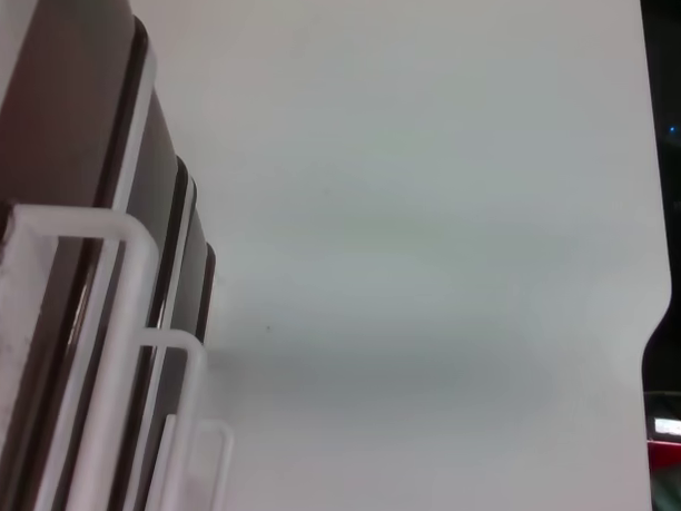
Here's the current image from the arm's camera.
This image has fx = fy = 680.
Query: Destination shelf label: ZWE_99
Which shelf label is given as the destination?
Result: The destination shelf label is ZWE_99.
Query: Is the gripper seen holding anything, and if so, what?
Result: Nothing that can be seen
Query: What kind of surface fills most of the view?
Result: A smooth, plain, pale white or grey surface fills most of the view.
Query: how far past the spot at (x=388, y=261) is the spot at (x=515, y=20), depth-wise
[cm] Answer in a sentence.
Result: Along the optical axis, the spot at (x=515, y=20) is offset behind the spot at (x=388, y=261) by 10.2 cm.
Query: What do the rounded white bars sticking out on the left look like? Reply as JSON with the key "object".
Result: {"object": "handles"}
